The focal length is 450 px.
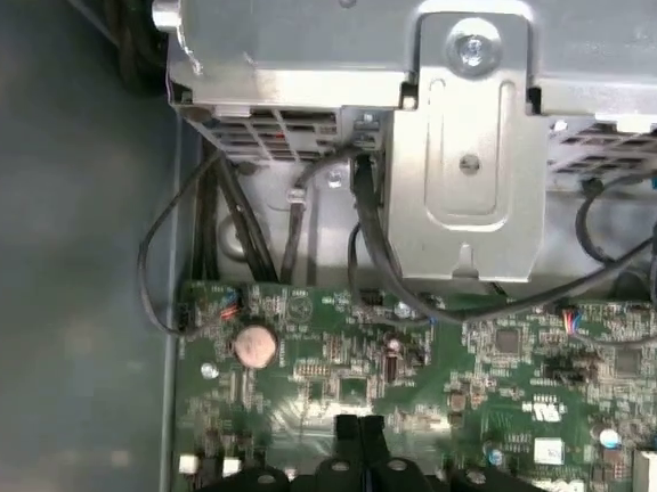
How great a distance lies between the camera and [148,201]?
192mm

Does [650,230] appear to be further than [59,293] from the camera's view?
Yes

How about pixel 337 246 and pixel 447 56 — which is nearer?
pixel 447 56

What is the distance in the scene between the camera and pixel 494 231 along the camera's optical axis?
0.459 ft

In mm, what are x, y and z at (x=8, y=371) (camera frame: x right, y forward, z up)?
(-82, 113, -32)

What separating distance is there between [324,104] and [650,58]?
0.103m

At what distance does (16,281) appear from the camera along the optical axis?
0.115 metres

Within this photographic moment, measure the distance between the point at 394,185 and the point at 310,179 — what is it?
102 mm

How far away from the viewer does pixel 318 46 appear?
14.5 centimetres

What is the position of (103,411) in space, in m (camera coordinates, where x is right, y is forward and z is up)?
(-0.082, 0.161, -0.060)

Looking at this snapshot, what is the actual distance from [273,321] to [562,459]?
0.156 m

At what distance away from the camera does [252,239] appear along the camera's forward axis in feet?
0.768

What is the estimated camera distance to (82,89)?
0.141 m

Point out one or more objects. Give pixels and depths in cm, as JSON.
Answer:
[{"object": "grey metal drive cage", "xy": [462, 149], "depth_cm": 14.1}, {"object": "coin battery", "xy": [256, 344], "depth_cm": 21.7}]

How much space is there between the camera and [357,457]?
0.117m

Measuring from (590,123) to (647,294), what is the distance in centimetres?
12.6

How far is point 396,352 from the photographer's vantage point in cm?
20.9
